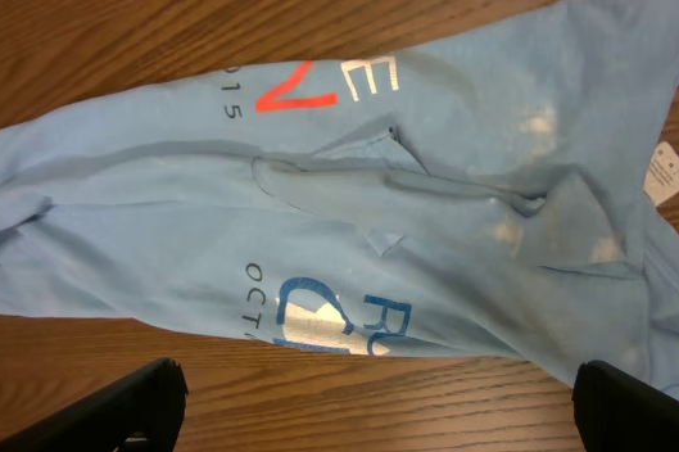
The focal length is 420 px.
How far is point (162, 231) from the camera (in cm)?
32.4
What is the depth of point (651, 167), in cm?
22.2
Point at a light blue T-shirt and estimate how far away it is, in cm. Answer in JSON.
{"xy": [384, 204], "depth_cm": 24.4}
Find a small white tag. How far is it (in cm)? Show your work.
Location: (669, 177)
Edges: (651, 160), (677, 192)
Size in pixels = sqrt((677 - 651)**2 + (192 - 160)**2) = 41 px
Physical size ~ 2.2 cm
Depth = focal length * physical size / size in pixels = 420 * 2.2 / 41 = 22.5 cm
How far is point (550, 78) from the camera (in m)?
0.228
